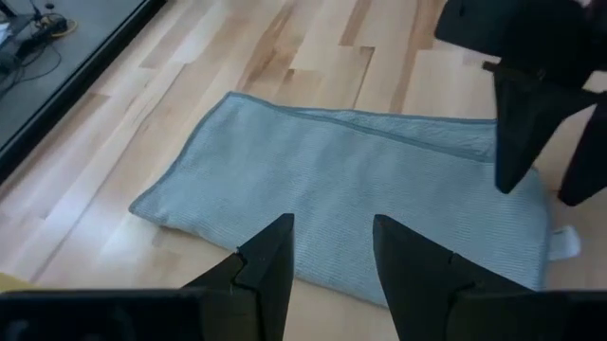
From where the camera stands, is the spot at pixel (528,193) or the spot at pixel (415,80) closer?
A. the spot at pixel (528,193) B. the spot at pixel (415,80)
A
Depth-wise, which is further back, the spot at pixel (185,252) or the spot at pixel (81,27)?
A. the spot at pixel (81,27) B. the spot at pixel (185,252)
A
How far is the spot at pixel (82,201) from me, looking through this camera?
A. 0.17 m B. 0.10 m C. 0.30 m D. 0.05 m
C
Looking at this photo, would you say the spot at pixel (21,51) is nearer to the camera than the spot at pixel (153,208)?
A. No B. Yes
A
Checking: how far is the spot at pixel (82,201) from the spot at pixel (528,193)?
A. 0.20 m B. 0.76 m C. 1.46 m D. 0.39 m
D
